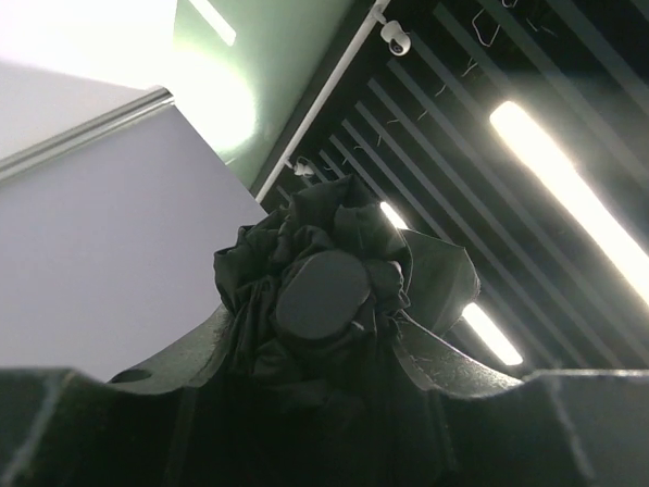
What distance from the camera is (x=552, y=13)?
1435 mm

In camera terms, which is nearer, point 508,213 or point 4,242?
point 4,242

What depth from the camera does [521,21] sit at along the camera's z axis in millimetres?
1509

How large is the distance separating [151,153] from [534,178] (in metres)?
1.622

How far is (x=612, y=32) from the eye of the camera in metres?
1.355

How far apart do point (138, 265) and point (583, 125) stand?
161.7 centimetres

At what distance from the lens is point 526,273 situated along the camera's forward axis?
2257mm

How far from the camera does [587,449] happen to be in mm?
31

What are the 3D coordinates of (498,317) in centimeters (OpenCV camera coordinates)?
(107.3, 45.8, 263.2)

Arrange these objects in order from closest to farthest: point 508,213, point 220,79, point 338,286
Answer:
point 338,286, point 220,79, point 508,213

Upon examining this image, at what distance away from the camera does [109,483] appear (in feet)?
0.145

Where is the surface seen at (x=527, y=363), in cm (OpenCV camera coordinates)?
(130.1, 76.8, 272.0)

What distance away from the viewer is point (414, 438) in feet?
0.219

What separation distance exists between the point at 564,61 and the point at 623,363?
157.3 cm

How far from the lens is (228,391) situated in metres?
0.083

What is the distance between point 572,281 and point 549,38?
117.0 cm

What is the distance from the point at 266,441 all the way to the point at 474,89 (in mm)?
1958

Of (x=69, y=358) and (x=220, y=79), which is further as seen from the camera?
(x=220, y=79)

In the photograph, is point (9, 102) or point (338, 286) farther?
point (9, 102)

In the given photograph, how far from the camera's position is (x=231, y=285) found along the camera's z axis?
0.370 feet

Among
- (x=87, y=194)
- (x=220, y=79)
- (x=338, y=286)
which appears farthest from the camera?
(x=220, y=79)

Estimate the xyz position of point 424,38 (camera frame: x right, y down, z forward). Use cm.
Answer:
(41.9, -86.5, 178.7)

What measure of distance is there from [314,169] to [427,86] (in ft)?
3.922
